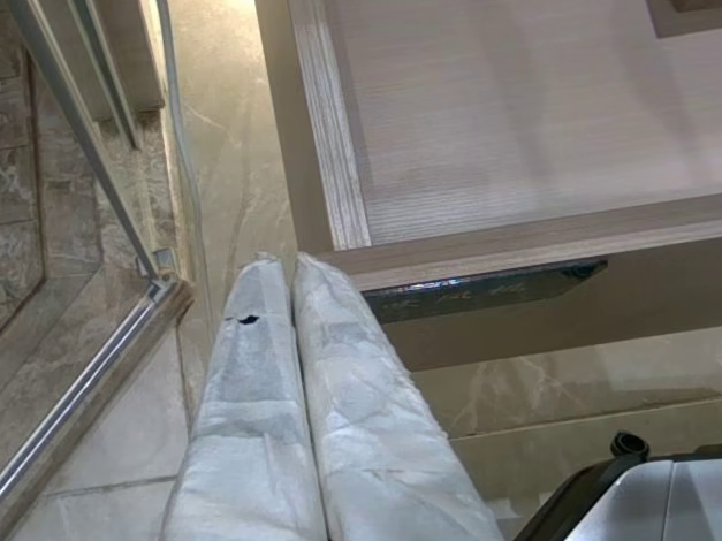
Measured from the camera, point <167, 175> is 694 mm away.
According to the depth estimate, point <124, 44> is 591 mm from the camera.
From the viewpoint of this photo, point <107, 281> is 652 mm away.
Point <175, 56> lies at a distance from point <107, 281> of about 257 mm.
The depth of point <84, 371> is 622 mm.
